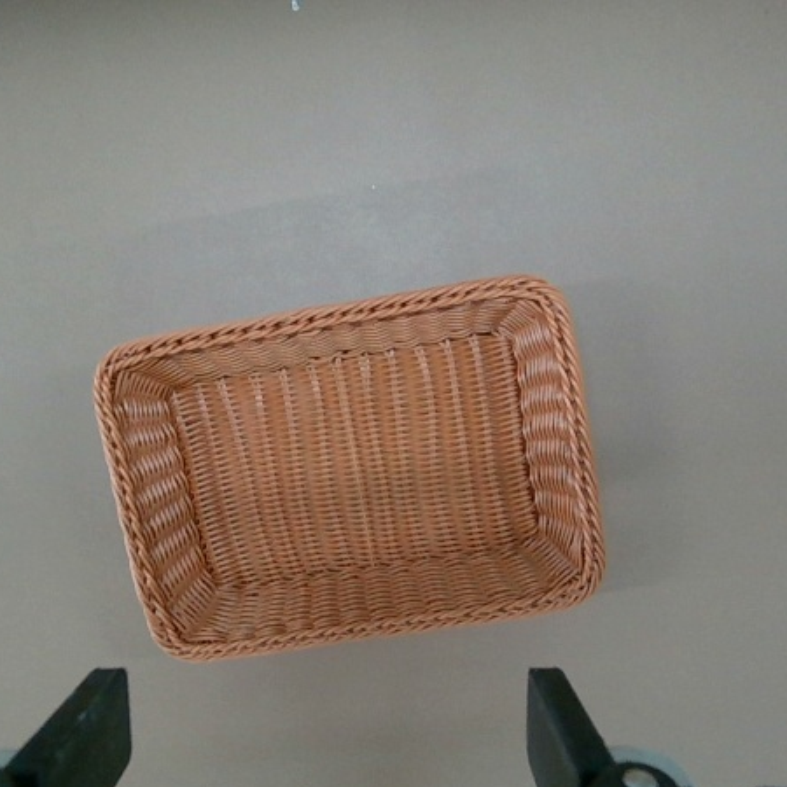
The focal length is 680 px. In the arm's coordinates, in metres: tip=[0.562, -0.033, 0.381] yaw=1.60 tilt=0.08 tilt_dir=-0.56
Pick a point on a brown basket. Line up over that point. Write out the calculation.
Brown basket: pixel (369, 467)
Going straight down, the gripper lands at: (381, 432)
Offset right in the image ≈ -0.010 m
Offset up in the image ≈ -0.028 m
Image right, in the arm's axes = (cos(yaw), sin(yaw)) = (cos(1.60), sin(1.60)) = (-0.029, 1.000)
Image up, in the arm's axes = (-sin(yaw), cos(yaw)) = (-1.000, -0.029)
Move = offset right × image right + offset up × image up = -0.010 × (-0.029, 1.000) + (-0.028) × (-1.000, -0.029) = (0.028, -0.009) m
Target = tip + move = (0.562, -0.033) + (0.028, -0.009) = (0.590, -0.042) m
Length of the move = √(0.028² + (-0.009)²) = 0.029 m
Lined up to begin with (within 0.02 m)? 0.029 ≥ 0.02, so no
